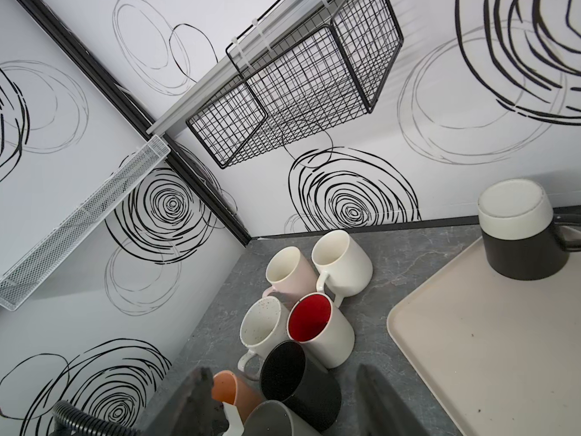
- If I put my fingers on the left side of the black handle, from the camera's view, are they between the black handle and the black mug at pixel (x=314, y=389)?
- yes
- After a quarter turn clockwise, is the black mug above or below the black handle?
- above
